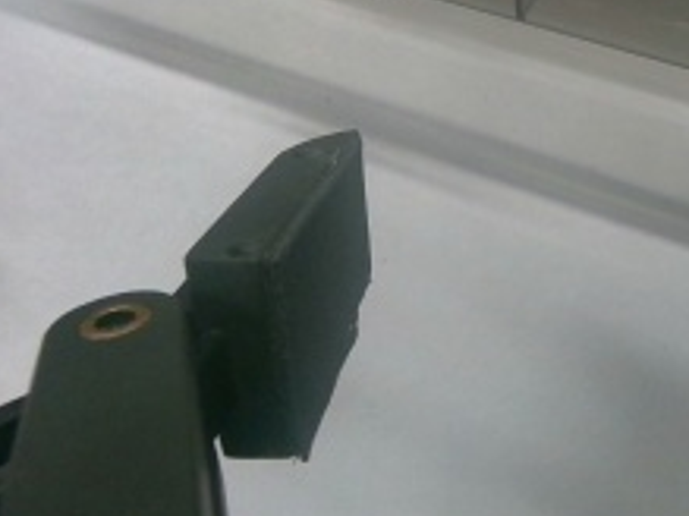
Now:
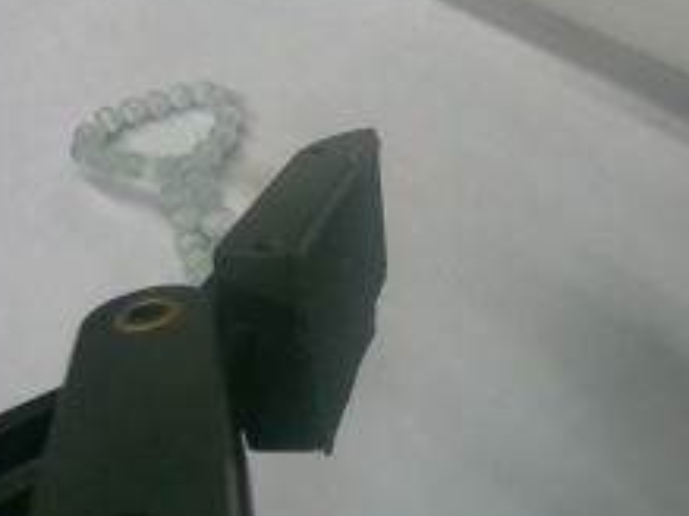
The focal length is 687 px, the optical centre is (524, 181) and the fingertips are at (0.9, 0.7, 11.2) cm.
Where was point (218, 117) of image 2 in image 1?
out of view
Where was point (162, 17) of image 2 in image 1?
out of view
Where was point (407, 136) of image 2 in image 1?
[83, 181]
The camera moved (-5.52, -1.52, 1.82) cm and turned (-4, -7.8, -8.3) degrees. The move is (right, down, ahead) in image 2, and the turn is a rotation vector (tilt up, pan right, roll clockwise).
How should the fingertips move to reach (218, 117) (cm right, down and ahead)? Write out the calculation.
In image 1: out of view, so can't triangulate
Depth by eye ~ 15.9 cm
Right of the camera = (x - centre x) * depth / focal length = (218 - 524) * 15.9 / 687 = -7.1 cm
Down from the camera = (y - centre y) * depth / focal length = (117 - 181) * 15.9 / 687 = -1.5 cm
From the fingertips = (right, down, depth) - fingertips = (-7.1, -1.5, 15.9) - (0.9, 0.7, 11.2) = (-8.0, -2.2, 4.7) cm
Between the fingers? no
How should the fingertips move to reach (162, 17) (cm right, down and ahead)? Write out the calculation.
In image 1: out of view, so can't triangulate
Depth by eye ~ 18.2 cm
Right of the camera = (x - centre x) * depth / focal length = (162 - 524) * 18.2 / 687 = -9.6 cm
Down from the camera = (y - centre y) * depth / focal length = (17 - 181) * 18.2 / 687 = -4.3 cm
From the fingertips = (right, down, depth) - fingertips = (-9.6, -4.3, 18.2) - (0.9, 0.7, 11.2) = (-10.5, -5.0, 7.0) cm
Between the fingers? no
